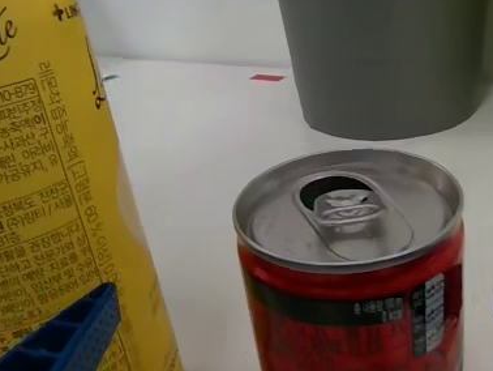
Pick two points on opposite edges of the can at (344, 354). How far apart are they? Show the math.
Actual span ≈ 4.7 cm
Edge pixels: (258, 354), (461, 354)
Span in the image = 461 − 258 = 203 px
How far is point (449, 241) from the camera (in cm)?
10.2
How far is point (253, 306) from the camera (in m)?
0.113
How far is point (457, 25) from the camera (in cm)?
37.4
